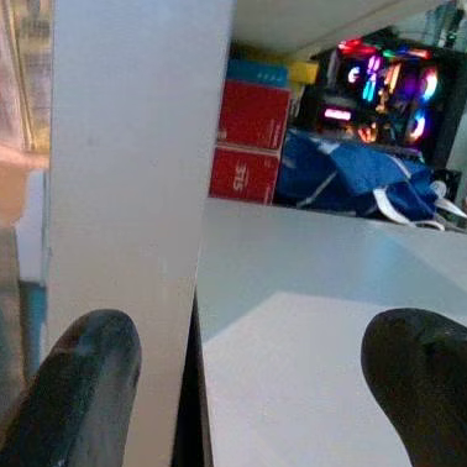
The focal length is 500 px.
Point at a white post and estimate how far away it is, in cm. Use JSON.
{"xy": [138, 148], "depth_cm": 26.5}
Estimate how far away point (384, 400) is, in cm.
9.8
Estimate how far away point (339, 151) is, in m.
0.963
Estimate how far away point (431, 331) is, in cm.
8.4
